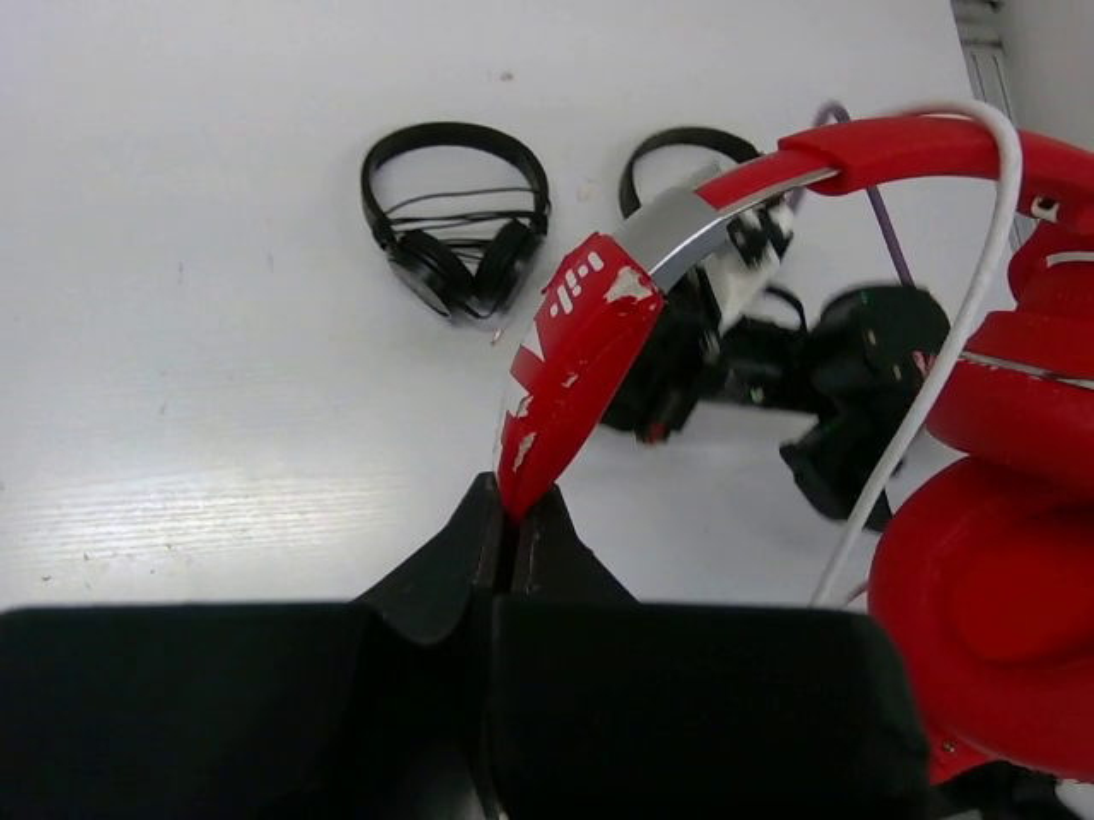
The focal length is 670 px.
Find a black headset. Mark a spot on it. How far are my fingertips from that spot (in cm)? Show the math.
Where the fingertips would meet: at (519, 491), depth ≈ 14.9 cm
Black headset: at (428, 263), depth ≈ 47.6 cm
Forward = object depth − fingertip depth = 47.6 − 14.9 = 32.7 cm
Right of the fingertips ≈ -7.8 cm
Down from the fingertips ≈ -12.5 cm
Total distance = √(forward² + right² + down²) = √(32.7² + (-7.8)² + (-12.5)²) = 35.9 cm
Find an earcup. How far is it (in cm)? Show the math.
Position in the image: (506, 257)
Edges: (487, 304), (520, 224)
Size in the image = √((520 − 487)² + (304 − 224)²) = 87 px
Real size ≈ 6.5 cm
Depth = focal length × real size ÷ size in the image = 670 × 6.5 ÷ 87 = 50.1 cm
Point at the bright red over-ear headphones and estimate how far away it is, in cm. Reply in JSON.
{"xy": [982, 576], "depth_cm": 17.3}
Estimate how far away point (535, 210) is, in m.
0.530
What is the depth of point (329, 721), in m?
0.035
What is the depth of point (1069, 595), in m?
0.159
